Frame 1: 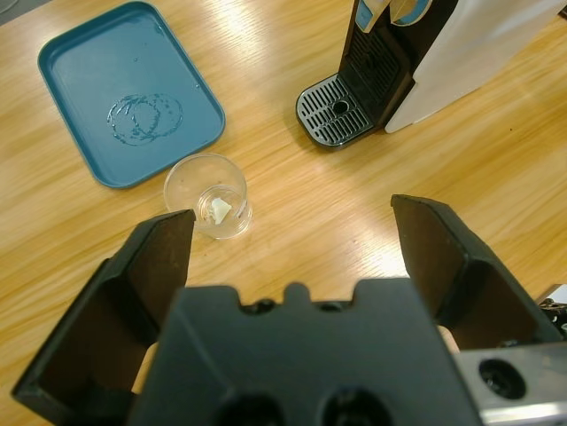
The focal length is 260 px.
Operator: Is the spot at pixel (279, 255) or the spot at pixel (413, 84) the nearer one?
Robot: The closer one is the spot at pixel (413, 84).
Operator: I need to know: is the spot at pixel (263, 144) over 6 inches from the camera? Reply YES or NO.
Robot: YES.
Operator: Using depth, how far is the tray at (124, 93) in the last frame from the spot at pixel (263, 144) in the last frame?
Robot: Straight line: 7.4 inches.
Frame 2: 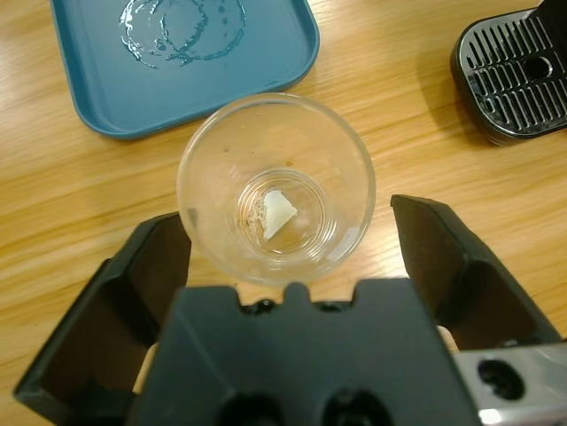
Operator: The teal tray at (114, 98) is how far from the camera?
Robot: I'd estimate 7.1 inches.
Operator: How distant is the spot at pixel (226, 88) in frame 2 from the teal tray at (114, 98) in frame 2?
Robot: The distance is about 3.1 inches.
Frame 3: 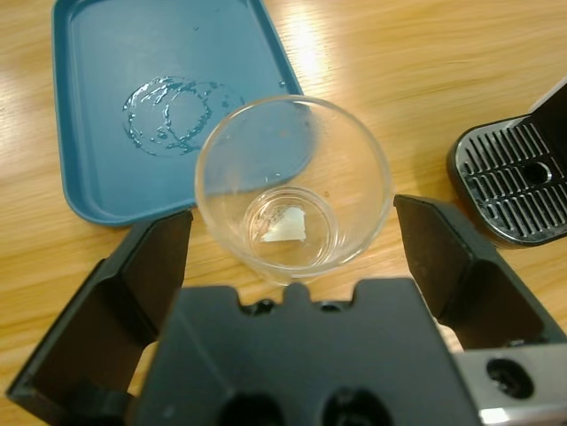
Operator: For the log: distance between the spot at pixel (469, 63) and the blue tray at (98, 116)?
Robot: Somewhere around 12.0 inches.
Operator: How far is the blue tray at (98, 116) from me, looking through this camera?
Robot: Somewhere near 7.5 inches.
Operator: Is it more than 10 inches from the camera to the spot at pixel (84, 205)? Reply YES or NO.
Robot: NO.
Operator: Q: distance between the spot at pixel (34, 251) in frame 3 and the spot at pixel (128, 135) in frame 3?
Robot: About 3.8 inches apart.
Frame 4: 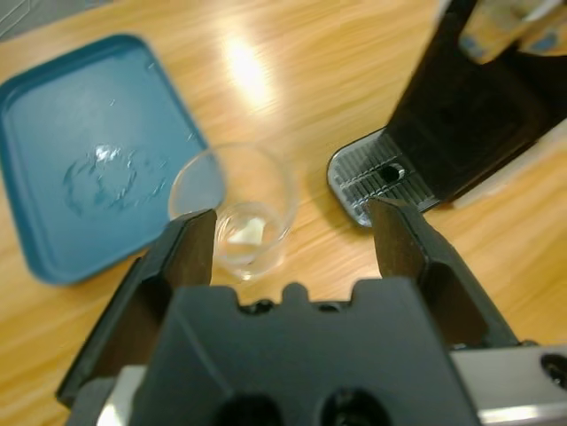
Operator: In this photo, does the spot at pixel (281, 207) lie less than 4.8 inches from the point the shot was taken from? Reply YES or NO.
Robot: NO.
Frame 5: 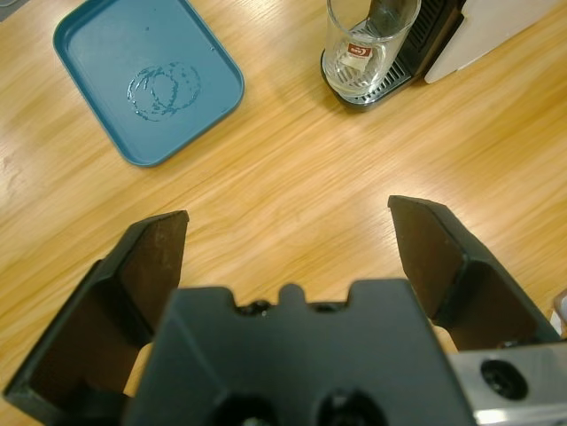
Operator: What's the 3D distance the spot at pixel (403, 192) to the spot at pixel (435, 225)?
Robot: About 9.0 inches.
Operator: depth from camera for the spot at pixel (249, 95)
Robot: I'd estimate 12.3 inches.
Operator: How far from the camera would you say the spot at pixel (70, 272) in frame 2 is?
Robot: It's 6.7 inches away.
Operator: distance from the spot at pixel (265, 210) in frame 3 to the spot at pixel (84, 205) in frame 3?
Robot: About 4.6 inches apart.
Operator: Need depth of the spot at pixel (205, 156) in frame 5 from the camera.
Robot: It's 12.2 inches away.
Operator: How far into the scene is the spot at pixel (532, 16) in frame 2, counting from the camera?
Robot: 6.5 inches or so.
